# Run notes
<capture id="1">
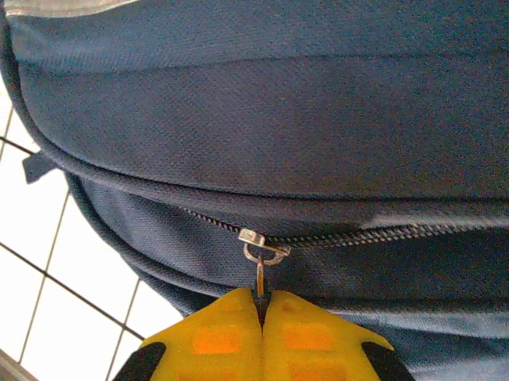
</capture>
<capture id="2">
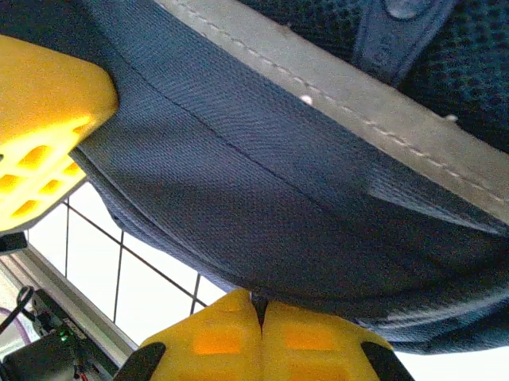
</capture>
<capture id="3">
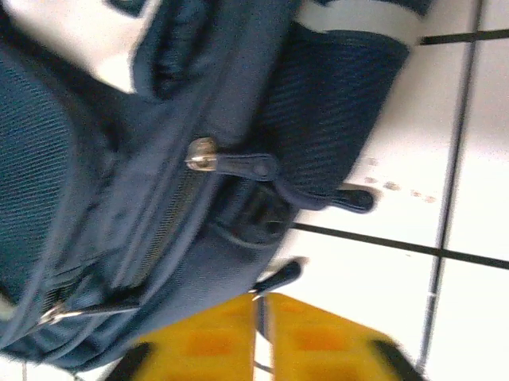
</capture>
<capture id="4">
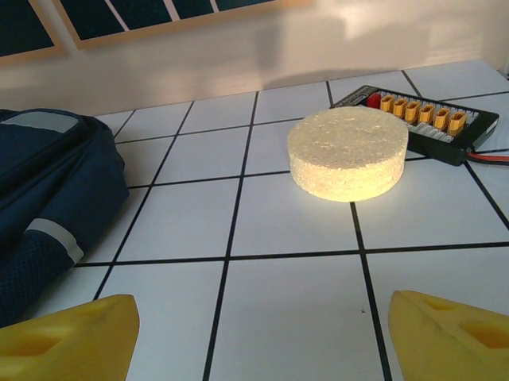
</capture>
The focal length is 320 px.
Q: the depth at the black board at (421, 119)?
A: 29.4 centimetres
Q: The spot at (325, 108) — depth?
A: 38.5 centimetres
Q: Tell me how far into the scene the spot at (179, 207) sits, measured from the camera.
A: 30.0 centimetres
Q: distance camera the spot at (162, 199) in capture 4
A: 31.4 centimetres
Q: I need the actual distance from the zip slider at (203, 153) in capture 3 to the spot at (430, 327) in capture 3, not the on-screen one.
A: 14.2 centimetres
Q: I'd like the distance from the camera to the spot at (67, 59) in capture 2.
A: 9.0 centimetres
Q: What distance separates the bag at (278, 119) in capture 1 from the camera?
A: 8.9 centimetres
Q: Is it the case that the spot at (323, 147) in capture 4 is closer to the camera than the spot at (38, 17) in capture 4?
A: yes
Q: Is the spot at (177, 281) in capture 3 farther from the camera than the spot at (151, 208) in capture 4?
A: no
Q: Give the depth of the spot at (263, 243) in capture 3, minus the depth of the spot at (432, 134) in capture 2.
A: 8.9 centimetres
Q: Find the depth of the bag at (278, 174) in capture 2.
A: 7.5 centimetres
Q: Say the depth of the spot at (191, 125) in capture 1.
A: 9.7 centimetres
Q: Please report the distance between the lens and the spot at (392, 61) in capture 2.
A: 6.1 centimetres
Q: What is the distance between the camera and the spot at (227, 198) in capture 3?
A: 14.2 centimetres
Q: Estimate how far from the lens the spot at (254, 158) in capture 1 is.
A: 9.1 centimetres
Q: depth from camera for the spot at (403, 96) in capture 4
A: 33.8 centimetres
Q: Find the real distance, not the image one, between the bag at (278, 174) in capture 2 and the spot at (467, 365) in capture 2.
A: 15.5 centimetres
